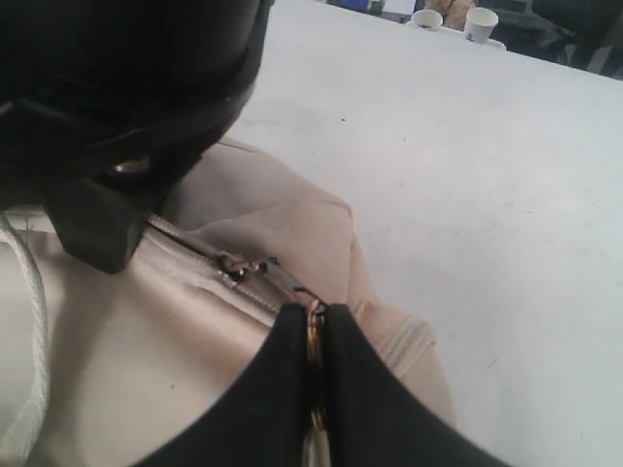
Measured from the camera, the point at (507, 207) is 0.349m away.
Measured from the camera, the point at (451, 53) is 0.458m away.
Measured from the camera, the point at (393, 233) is 0.337m away.
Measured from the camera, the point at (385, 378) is 0.084m away.
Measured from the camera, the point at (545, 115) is 0.406m away.
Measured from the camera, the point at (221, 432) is 0.067m away.
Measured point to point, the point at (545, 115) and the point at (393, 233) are 0.182m apart.
